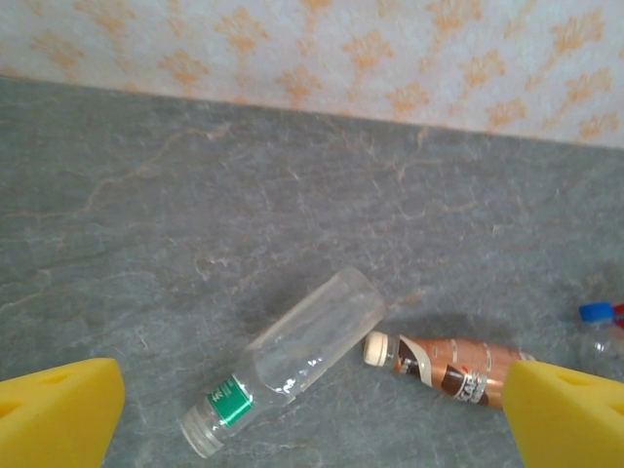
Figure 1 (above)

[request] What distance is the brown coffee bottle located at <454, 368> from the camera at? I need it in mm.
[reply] 353
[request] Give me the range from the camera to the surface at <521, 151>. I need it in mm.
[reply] 546
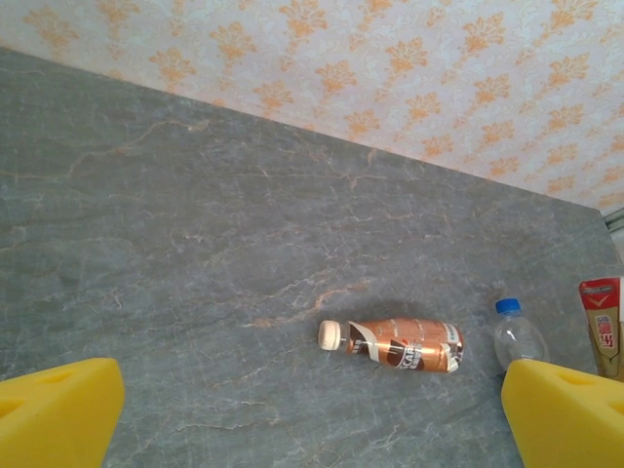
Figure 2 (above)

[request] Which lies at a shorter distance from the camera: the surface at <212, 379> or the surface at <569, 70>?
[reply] surface at <212, 379>
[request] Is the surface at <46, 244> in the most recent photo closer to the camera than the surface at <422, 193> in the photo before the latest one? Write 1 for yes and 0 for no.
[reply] 1
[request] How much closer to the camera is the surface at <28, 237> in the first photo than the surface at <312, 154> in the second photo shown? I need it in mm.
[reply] 188
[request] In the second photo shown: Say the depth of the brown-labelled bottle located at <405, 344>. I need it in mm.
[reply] 423
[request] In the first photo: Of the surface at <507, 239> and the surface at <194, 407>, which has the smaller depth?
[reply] surface at <194, 407>
